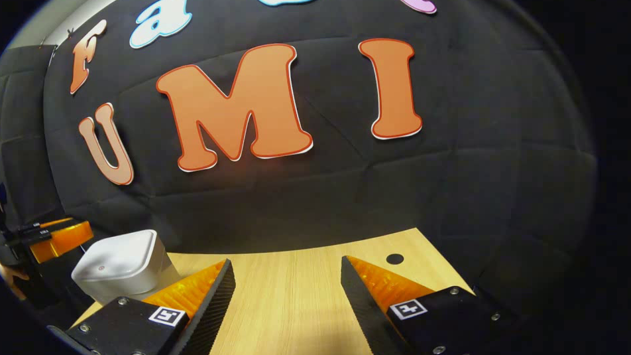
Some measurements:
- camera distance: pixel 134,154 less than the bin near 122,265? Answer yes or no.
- no
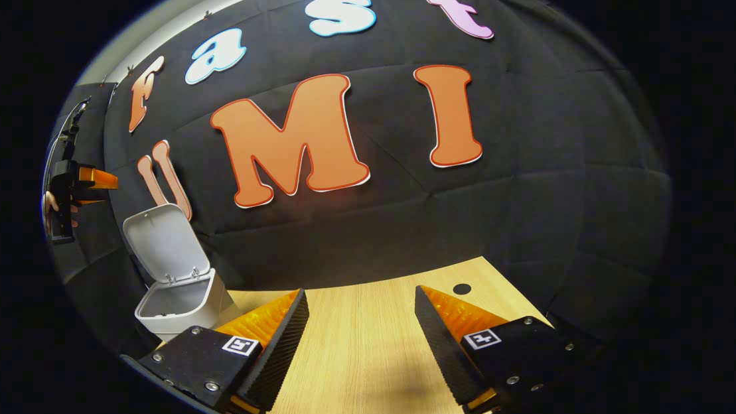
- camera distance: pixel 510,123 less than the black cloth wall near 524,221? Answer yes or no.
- yes
